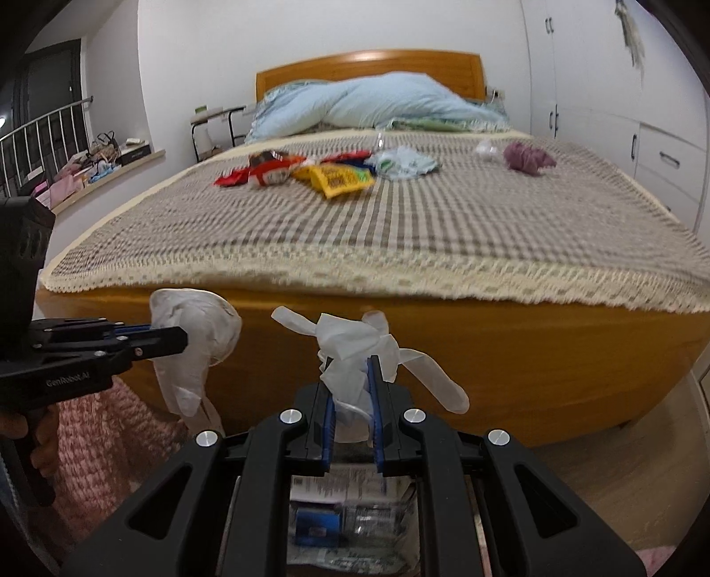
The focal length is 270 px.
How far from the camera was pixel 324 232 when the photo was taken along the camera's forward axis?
0.770 feet

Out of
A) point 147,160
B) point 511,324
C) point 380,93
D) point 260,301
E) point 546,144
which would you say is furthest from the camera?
point 147,160

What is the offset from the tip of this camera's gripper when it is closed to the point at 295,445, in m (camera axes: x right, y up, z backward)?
(-0.017, -0.006, 0.061)

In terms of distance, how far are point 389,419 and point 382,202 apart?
0.810ft

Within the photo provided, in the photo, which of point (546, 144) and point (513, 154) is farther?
point (546, 144)

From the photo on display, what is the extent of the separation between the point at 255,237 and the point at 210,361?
12.0 cm

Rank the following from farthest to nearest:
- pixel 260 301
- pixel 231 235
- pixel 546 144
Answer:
pixel 546 144 → pixel 231 235 → pixel 260 301

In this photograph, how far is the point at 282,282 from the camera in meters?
0.211

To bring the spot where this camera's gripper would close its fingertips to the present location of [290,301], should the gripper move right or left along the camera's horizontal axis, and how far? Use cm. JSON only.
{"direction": "left", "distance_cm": 5.2}

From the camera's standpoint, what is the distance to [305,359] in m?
0.247

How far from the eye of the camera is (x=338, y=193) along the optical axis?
11.23 inches

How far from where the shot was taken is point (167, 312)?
0.151m

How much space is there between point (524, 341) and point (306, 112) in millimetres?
1590

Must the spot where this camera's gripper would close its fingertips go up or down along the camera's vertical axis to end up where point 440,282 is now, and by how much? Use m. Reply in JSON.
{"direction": "up", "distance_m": 0.045}

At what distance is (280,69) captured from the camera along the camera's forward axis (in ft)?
5.072

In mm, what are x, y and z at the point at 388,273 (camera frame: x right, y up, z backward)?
(25, 15, -197)

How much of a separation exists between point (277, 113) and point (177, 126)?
3.021 ft

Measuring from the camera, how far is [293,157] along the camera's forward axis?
42.9 cm

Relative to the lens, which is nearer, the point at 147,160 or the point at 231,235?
the point at 231,235

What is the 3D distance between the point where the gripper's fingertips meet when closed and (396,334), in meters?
0.087

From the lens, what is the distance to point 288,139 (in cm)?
127.2

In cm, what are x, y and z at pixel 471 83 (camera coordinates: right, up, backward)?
(86.1, 153.3, -141.3)

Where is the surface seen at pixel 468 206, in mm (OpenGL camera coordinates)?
(125, 95, -267)

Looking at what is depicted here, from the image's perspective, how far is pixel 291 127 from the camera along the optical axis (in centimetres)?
134.7

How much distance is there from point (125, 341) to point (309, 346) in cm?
15.3

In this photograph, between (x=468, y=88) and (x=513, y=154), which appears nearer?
(x=513, y=154)

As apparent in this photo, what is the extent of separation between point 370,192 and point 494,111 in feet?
6.022
